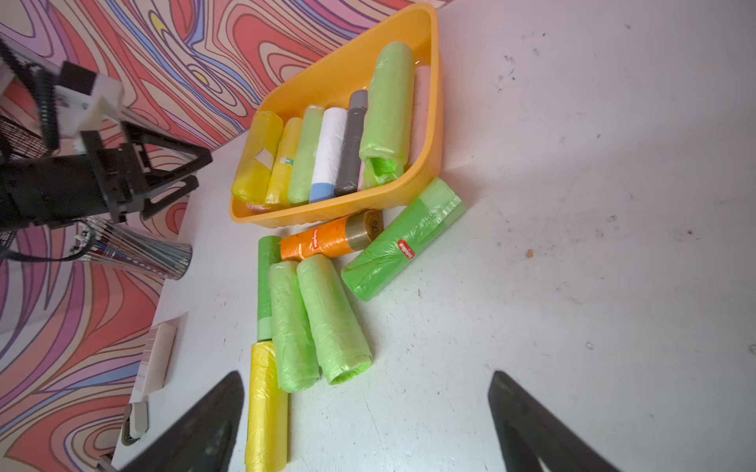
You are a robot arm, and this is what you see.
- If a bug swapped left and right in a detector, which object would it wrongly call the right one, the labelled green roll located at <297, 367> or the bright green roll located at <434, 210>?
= the labelled green roll
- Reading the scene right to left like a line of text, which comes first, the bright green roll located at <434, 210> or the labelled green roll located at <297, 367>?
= the bright green roll
